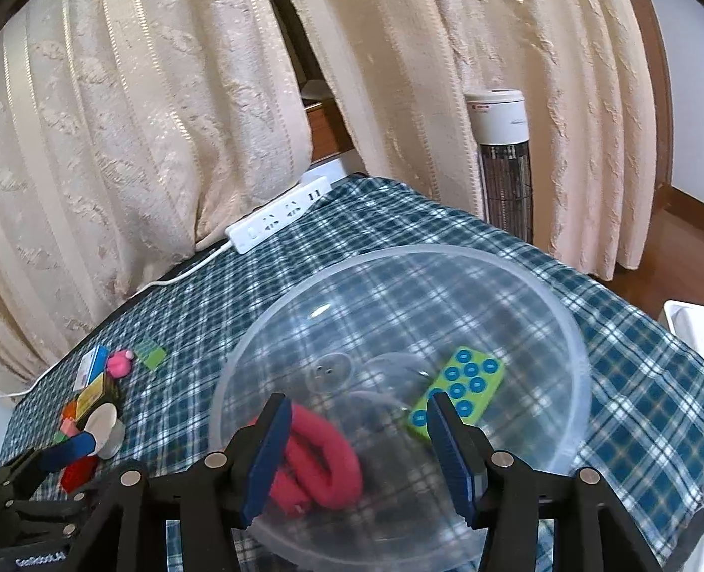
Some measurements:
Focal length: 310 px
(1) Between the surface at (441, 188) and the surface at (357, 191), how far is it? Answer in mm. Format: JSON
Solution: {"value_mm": 162}
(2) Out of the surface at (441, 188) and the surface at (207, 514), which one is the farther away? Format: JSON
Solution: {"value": "surface at (441, 188)"}
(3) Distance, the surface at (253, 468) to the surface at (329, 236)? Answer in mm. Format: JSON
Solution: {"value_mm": 342}
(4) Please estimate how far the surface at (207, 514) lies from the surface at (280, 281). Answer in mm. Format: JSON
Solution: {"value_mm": 299}
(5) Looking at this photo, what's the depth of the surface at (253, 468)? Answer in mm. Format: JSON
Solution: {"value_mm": 70}
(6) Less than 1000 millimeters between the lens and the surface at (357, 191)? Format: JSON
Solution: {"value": true}
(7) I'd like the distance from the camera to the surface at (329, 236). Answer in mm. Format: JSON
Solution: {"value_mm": 393}
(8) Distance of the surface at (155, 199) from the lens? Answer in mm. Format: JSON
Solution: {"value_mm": 405}
